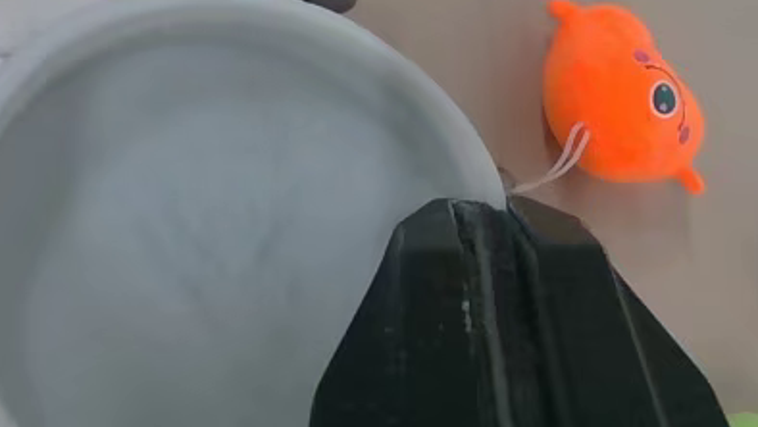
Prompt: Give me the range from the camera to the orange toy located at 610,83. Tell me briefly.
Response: The orange toy located at 610,83 sits about 31.5 centimetres away.

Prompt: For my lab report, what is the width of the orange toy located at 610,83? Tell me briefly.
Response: Probably around 6.6 centimetres.

